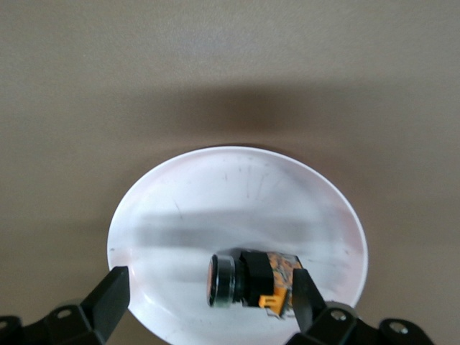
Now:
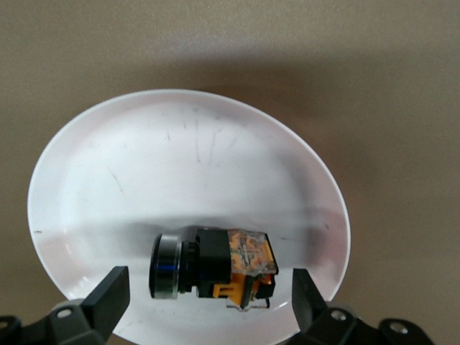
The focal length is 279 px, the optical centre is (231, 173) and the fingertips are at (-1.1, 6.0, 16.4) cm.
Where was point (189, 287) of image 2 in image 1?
[239, 298]
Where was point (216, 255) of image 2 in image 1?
[262, 273]
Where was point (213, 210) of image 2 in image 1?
[256, 236]
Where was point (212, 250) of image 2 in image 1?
[258, 269]
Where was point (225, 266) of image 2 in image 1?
[269, 281]
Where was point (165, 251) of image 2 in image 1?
[222, 269]
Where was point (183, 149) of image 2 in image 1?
[236, 187]
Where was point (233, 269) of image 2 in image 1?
[276, 284]
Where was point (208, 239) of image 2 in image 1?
[253, 260]
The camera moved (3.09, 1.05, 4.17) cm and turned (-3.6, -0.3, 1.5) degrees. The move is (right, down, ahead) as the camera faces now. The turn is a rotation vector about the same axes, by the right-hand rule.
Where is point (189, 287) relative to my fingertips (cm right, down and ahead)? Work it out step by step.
Same point in image 1: (239, 298)
Lens distortion: small
Without the rotation = (239, 298) rotated by (3.6, 0.3, -1.5) degrees = (243, 277)
Disparity in x = 243 - 189 = 54 px
Pixels from centre = 243 - 231 = 12 px
Depth = (focal length × move right - pixels from centre × move ahead) / disparity = (279 × 3.09 - 12 × 4.17) / 54 = (862.11 - 50.04) / 54 = 812.07 / 54 = 15.0 cm
Right of the camera = (x - centre x) × depth / focal length = (189 - 231) × 15.0 / 279 = -2.3 cm
Down from the camera = (y - centre y) × depth / focal length = (287 - 173) × 15.0 / 279 = 6.1 cm
From the fingertips = (right, down, depth) - fingertips = (-2.3, 6.1, 15.0) - (-1.1, 6.0, 16.4) = (-1.2, 0.1, -1.4) cm
If I closed now, would that point be between the fingertips? yes
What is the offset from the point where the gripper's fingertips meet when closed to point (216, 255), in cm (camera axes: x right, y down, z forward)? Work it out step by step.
Same point in image 1: (262, 273)
Lens distortion: small
Without the rotation = (262, 273) rotated by (3.6, 0.3, -1.5) degrees = (265, 253)
Disparity in x = 265 - 216 = 49 px
Pixels from centre = 265 - 231 = 34 px
Depth = (focal length × move right - pixels from centre × move ahead) / disparity = (279 × 3.09 - 34 × 4.17) / 49 = (862.11 - 141.78) / 49 = 720.33 / 49 = 14.7 cm
Right of the camera = (x - centre x) × depth / focal length = (216 - 231) × 14.7 / 279 = -0.8 cm
Down from the camera = (y - centre y) × depth / focal length = (255 - 173) × 14.7 / 279 = 4.3 cm
From the fingertips = (right, down, depth) - fingertips = (-0.8, 4.3, 14.7) - (-1.1, 6.0, 16.4) = (0.3, -1.7, -1.7) cm
If I closed now, would that point be between the fingertips? no
